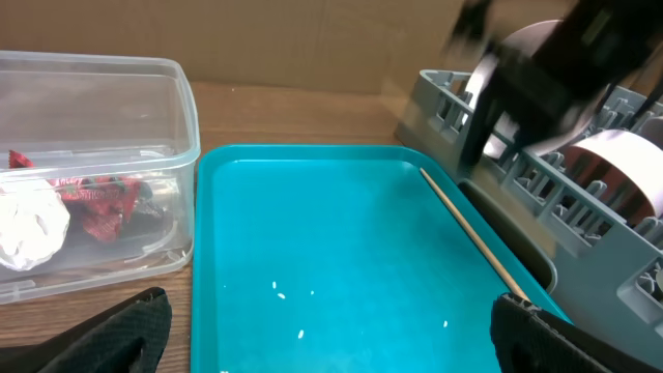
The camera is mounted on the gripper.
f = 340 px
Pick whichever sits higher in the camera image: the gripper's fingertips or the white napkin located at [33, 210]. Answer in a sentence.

In the camera image, the white napkin located at [33, 210] appears higher than the gripper's fingertips.

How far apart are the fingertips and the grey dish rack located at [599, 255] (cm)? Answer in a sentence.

The distance separating the grey dish rack located at [599, 255] from the fingertips is 29.0 centimetres.

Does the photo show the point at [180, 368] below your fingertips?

Yes.

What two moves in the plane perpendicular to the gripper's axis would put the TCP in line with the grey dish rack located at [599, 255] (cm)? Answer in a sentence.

In the gripper's own frame, pointing the fingers straight at the grey dish rack located at [599, 255] calls for a shift of 22.4 centimetres to the right and 10.1 centimetres down.

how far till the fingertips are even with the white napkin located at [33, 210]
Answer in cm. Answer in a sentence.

Looking down the gripper's axis, the fingertips are behind the white napkin located at [33, 210] by 12.3 centimetres.

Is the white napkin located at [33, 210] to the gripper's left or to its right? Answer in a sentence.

From the hand's current position, the white napkin located at [33, 210] is to the left.

